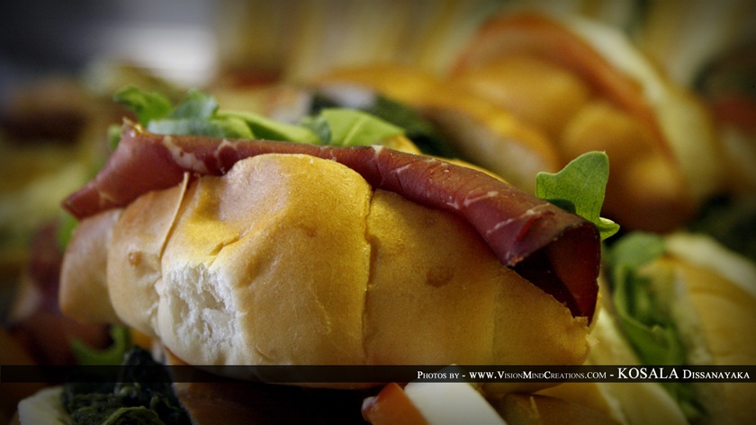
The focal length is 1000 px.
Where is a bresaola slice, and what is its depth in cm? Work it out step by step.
Position in the image: (387, 169)
Edge pixels: (117, 151), (599, 244)
Size in pixels = √((599 − 117)² + (244 − 151)²) = 491 px
True size ≈ 9.4 cm
Distance from the camera = focal length × true size / size in pixels = 1000 × 9.4 / 491 = 19.1 cm
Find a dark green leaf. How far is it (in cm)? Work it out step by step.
Position in the image: (580, 189)
Edge pixels: (560, 171), (618, 225)
Size in pixels = √((618 − 560)² + (225 − 171)²) = 79 px
True size ≈ 1.5 cm
Distance from the camera = focal length × true size / size in pixels = 1000 × 1.5 / 79 = 19.0 cm
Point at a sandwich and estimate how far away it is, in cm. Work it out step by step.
Position in the image: (326, 251)
Edge pixels: (65, 206), (596, 282)
Size in pixels = √((596 − 65)² + (282 − 206)²) = 536 px
True size ≈ 10.3 cm
Distance from the camera = focal length × true size / size in pixels = 1000 × 10.3 / 536 = 19.2 cm
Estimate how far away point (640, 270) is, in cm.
27.4
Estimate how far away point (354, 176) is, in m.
0.20
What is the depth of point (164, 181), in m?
0.21
